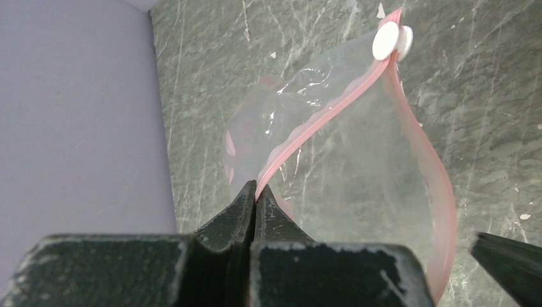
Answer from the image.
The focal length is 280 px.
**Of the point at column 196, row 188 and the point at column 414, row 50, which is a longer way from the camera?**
The point at column 196, row 188 is further away.

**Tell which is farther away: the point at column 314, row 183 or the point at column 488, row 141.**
The point at column 314, row 183 sits farther back.

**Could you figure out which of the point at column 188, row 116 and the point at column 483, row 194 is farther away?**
My answer is the point at column 188, row 116.

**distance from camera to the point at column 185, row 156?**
Close to 0.601 m.

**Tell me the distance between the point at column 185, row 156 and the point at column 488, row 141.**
About 0.522 m, straight-line.

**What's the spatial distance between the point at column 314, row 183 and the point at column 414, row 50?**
Approximately 0.225 m.

